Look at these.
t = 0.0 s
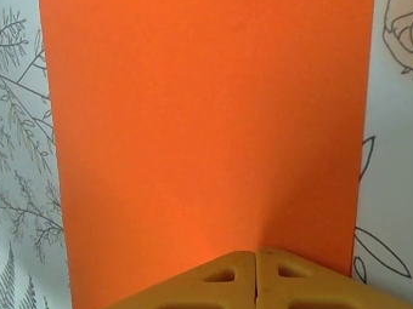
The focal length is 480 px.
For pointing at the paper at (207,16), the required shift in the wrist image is up.
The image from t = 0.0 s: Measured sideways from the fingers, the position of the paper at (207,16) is 1 cm left.
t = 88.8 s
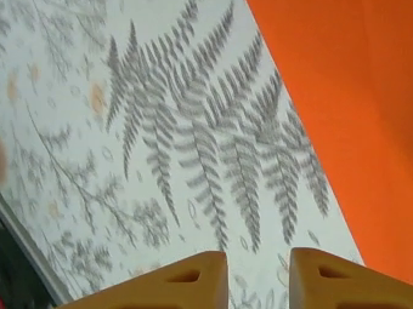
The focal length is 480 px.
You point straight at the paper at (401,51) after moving 4 cm right and 2 cm up.
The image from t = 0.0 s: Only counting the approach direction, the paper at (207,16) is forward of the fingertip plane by 2 cm.
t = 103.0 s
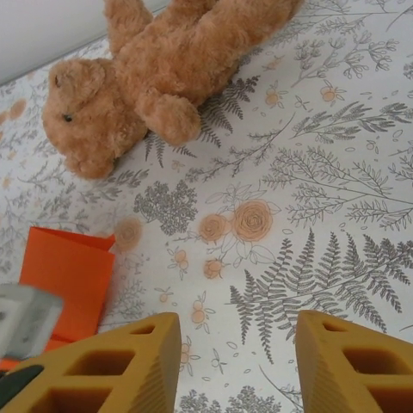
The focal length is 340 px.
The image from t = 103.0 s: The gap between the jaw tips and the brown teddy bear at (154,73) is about 29 cm.
